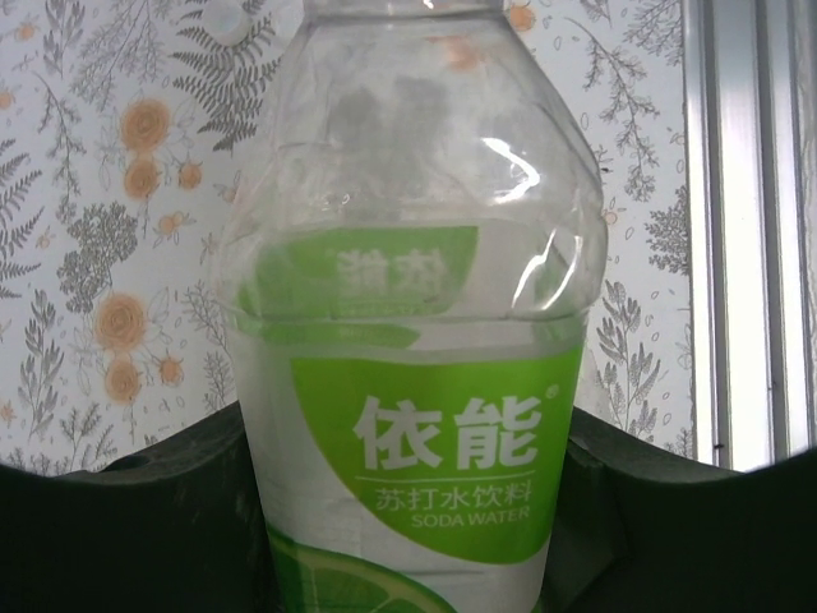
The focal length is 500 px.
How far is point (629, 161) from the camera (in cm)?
30.7
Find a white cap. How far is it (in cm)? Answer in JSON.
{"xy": [225, 19], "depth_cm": 36.5}
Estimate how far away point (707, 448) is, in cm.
28.5
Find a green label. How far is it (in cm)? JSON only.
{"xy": [449, 450], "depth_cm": 6.9}
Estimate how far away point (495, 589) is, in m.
0.082
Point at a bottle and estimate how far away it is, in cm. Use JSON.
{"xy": [410, 475], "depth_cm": 7.1}
